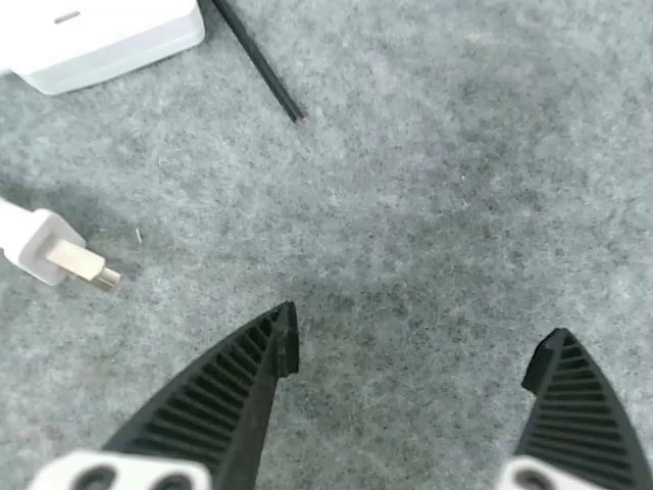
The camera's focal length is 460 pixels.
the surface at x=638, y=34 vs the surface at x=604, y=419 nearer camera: the surface at x=604, y=419
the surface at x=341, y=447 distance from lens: 0.14 metres
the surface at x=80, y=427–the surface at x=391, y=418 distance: 0.09 metres
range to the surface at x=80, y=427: 0.13 metres
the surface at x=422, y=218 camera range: 0.14 metres
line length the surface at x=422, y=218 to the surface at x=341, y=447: 0.07 metres
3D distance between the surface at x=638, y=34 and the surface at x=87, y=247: 0.19 metres
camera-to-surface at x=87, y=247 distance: 0.13 metres
